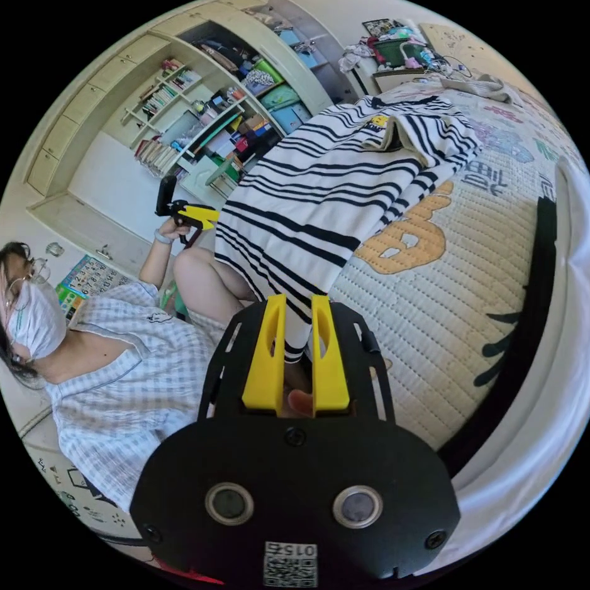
How far does the camera sit from pixel <434, 313>? I need it in millimeters. Number only.
=> 99
Pixel <407, 351> or pixel <192, 434>, farther from camera?
=> pixel <407, 351>
How far away does pixel <398, 375> sit from the point where this was shot? I need it in millimeters. Number only.
=> 100
the depth at pixel <200, 189>? I need it in millimeters. Number only.
=> 1417
In this photo, does pixel <428, 241> lie less than 200 mm from the point the shot was taken from? (Y/N)
=> Y
is the camera less than 50 mm away from pixel <437, 304>
(Y/N)
=> N
Using depth, how far is pixel <428, 241> from pixel <407, 351>? I need it in millimeters. Number only.
=> 90
